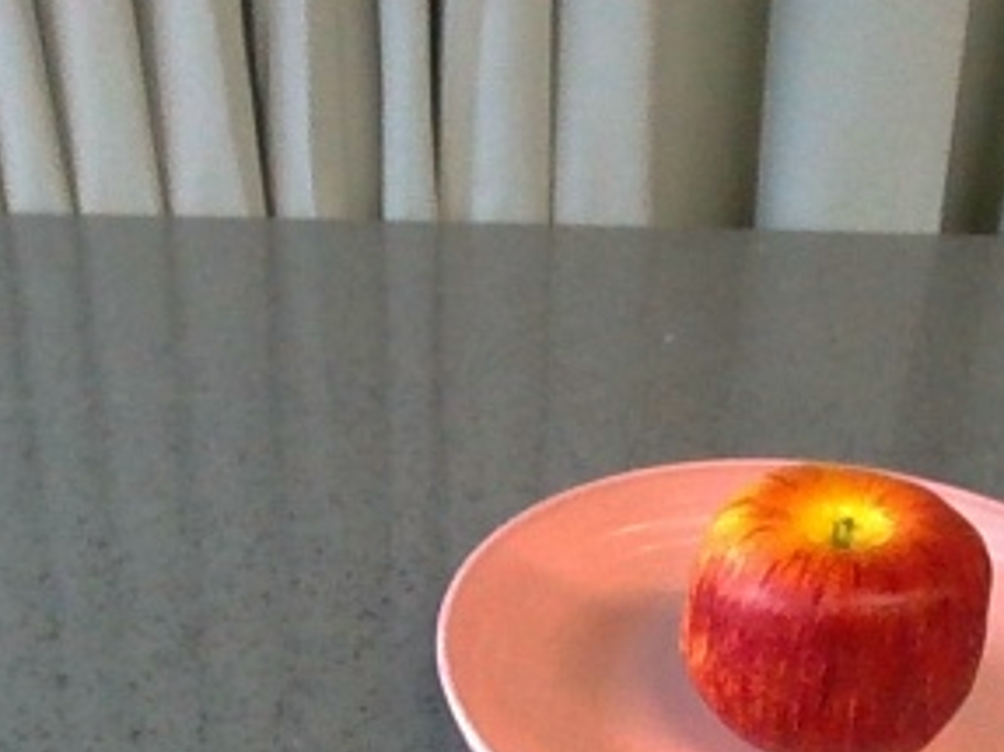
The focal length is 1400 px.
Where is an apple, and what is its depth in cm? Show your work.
Pixel: (837, 620)
Opposite edges: (691, 574), (979, 660)
Size in the image = √((979 - 691)² + (660 - 574)²) = 301 px
True size ≈ 6.7 cm
Depth = focal length × true size / size in the image = 1400 × 6.7 / 301 = 31.2 cm
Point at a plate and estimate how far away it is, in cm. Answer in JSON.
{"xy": [564, 718], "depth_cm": 35.0}
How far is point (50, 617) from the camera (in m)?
0.399
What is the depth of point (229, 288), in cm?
64.4
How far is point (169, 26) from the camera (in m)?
0.677
